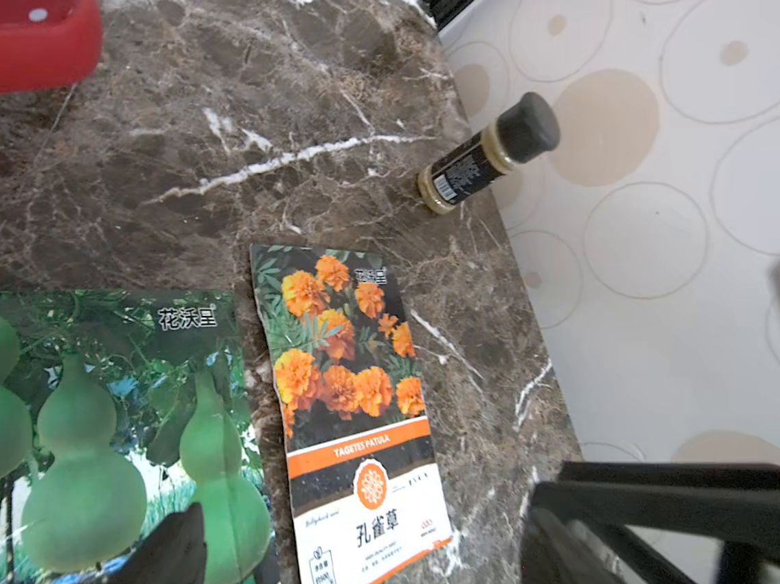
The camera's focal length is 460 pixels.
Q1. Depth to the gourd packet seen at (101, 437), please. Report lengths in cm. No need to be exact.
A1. Roughly 18 centimetres from the viewpoint.

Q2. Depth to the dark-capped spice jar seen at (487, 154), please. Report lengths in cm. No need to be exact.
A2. Roughly 33 centimetres from the viewpoint.

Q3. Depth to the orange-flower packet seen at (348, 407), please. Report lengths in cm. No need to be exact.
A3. Roughly 26 centimetres from the viewpoint.

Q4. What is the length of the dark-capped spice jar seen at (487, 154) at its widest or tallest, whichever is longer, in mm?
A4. Around 111 millimetres, longest side.

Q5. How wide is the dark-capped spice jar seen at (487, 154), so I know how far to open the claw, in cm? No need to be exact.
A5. My estimate is 3 centimetres.

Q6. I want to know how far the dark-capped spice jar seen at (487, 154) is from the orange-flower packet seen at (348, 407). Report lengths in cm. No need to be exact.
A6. They're about 19 centimetres apart.

